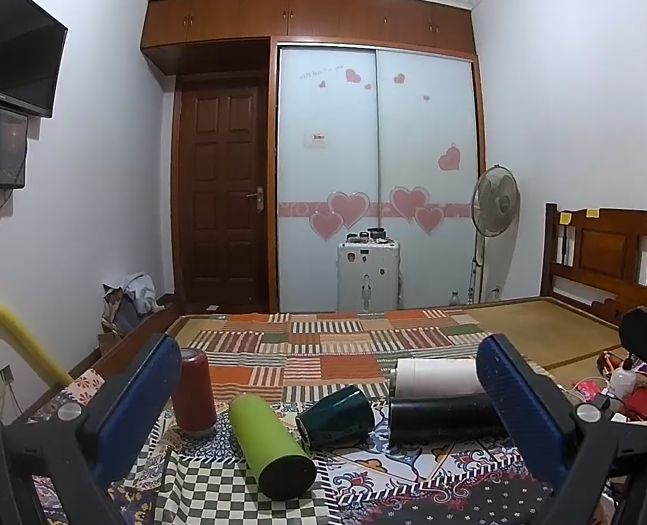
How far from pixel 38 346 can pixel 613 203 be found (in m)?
2.531

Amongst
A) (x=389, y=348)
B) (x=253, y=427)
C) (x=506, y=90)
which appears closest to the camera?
(x=253, y=427)

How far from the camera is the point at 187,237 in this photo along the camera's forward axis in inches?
111.89

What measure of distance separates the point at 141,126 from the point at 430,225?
2.225 metres

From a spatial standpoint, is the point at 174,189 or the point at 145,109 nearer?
the point at 145,109

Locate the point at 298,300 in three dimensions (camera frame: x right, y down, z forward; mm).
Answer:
(-166, 261, 2405)

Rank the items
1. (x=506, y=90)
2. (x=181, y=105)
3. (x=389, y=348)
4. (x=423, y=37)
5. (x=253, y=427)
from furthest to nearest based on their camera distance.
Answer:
1. (x=181, y=105)
2. (x=423, y=37)
3. (x=506, y=90)
4. (x=389, y=348)
5. (x=253, y=427)

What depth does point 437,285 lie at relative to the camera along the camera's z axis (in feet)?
8.026

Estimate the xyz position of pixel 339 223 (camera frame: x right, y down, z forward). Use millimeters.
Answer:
(105, -258, 2346)

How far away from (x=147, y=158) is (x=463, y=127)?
2383 millimetres

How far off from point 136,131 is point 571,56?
275.8cm

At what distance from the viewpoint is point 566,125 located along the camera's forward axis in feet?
4.605

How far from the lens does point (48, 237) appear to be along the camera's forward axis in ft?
4.079

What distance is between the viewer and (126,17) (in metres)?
1.644

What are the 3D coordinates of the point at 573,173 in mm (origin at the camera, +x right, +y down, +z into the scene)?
(1256, -419, 1415)

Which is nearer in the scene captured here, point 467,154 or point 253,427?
point 253,427

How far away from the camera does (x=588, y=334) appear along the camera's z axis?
1106 mm

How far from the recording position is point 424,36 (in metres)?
2.136

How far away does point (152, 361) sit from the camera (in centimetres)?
9.6

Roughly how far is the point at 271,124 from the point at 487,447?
219.8 cm

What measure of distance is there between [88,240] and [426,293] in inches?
86.12

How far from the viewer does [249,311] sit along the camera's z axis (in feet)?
9.186
